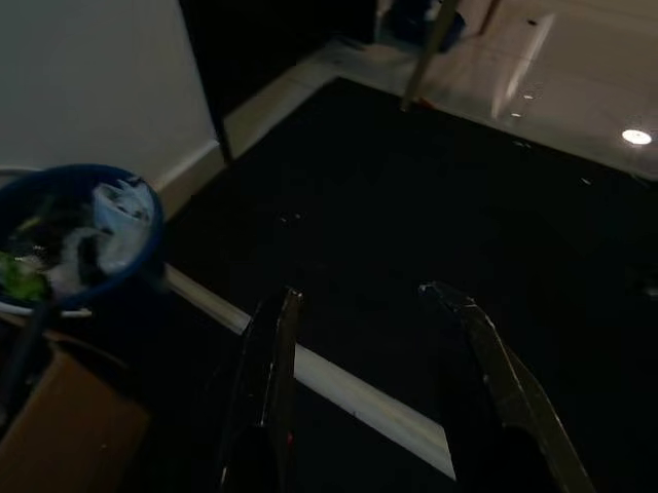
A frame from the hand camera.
- What's the distance from my viewpoint to the spot at pixel x=334, y=411, in inches? Answer in JSON.
- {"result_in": 29.9}
- Point to a white strip. Answer in JSON.
- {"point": [339, 384]}
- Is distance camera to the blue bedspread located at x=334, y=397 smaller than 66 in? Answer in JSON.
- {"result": null}
- How far is the bin from me, looking through this camera, in inches? Answer in JSON.
- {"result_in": 27.5}
